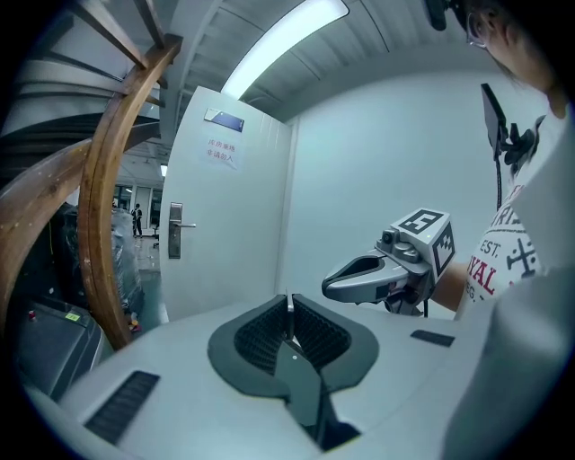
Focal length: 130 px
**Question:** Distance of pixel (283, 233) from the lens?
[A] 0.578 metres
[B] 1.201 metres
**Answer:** B

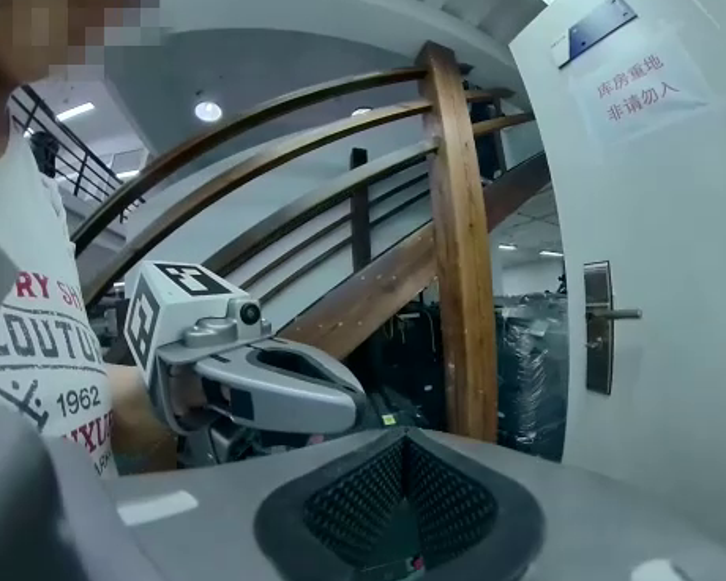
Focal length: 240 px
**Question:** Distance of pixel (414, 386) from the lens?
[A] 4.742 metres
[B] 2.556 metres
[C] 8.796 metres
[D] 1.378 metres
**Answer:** D

